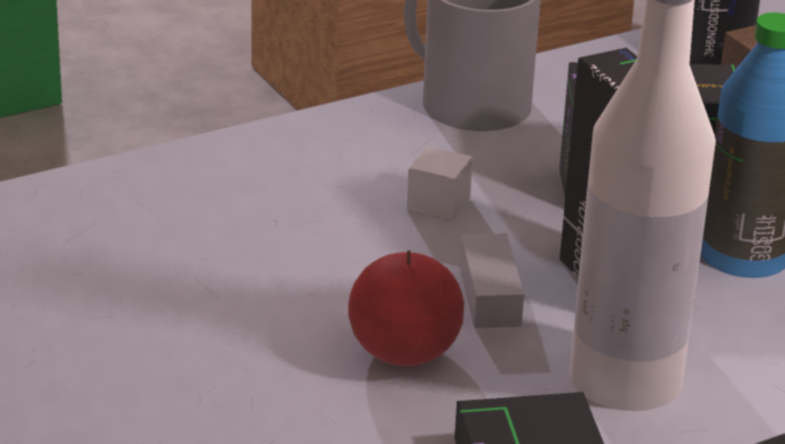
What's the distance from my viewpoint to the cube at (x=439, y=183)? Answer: 1.5m
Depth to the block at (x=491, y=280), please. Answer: 1.4m
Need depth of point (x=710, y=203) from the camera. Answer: 1.5m
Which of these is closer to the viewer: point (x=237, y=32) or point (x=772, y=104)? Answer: point (x=772, y=104)
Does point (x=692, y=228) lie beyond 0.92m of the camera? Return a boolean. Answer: true
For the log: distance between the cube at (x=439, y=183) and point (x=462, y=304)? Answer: 0.2m
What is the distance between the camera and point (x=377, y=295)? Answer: 1.4m
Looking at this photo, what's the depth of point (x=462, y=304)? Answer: 1.4m
